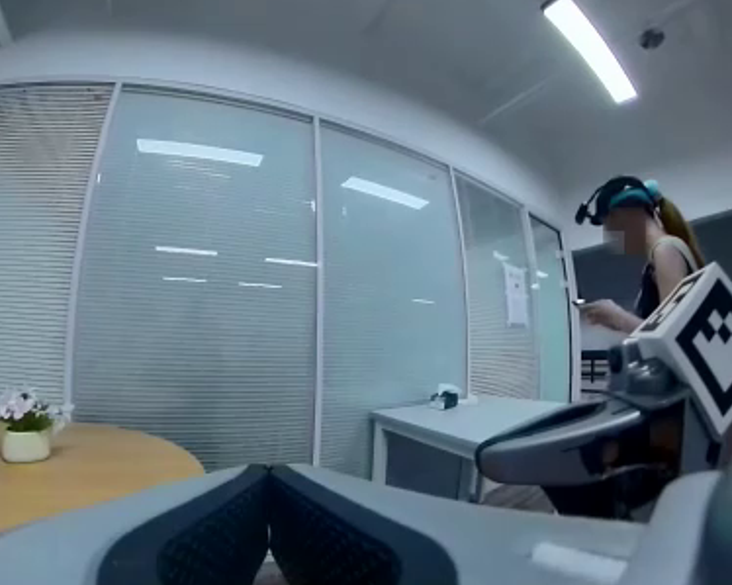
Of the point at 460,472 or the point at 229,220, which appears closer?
the point at 229,220

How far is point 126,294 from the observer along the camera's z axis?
91.3 centimetres

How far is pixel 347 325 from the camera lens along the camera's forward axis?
4.930 ft

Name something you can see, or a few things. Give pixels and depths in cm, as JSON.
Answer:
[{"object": "flower pot", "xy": [30, 439], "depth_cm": 33.3}]

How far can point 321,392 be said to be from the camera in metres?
1.359

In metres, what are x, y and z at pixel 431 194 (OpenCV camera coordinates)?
(0.470, -0.674, 2.106)

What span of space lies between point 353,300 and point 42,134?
70.44 inches

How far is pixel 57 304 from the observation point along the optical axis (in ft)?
2.407

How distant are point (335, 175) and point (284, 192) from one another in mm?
358

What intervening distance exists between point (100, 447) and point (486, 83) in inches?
154.69

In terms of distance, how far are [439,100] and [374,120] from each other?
95.0cm

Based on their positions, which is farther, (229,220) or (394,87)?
(394,87)

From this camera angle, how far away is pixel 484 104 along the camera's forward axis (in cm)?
288.5

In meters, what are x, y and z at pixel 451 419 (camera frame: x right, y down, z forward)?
(0.409, 0.564, 1.320)

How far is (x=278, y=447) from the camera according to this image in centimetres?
119.0

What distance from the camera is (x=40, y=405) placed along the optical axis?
1.243 feet

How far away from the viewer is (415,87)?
2330 mm

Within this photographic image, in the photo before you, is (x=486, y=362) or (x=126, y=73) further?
(x=486, y=362)
